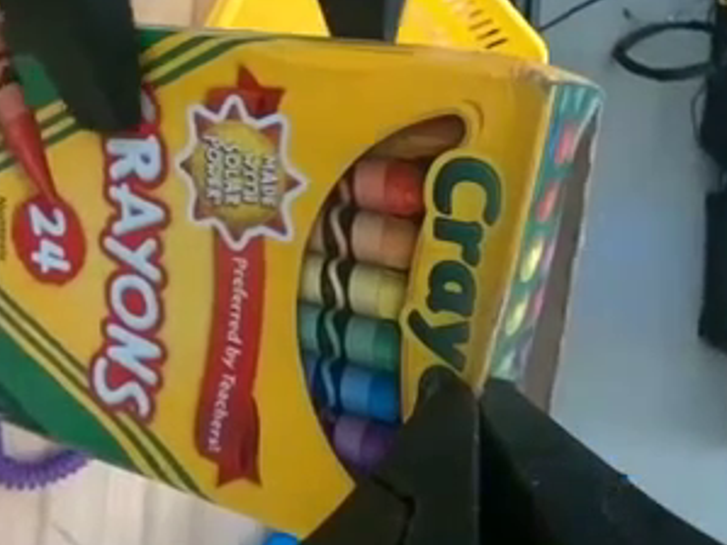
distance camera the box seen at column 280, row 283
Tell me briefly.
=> 112mm or so.
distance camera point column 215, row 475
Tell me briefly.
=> 122mm or so.
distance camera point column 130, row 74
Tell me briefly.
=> 114mm or so.
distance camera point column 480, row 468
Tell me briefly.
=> 83mm or so.
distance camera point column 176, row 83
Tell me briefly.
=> 114mm or so.
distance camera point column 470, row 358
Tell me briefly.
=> 100mm or so.
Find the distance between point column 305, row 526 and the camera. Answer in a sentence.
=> It's roughly 116mm from the lens.
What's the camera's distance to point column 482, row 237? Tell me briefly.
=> 97mm.
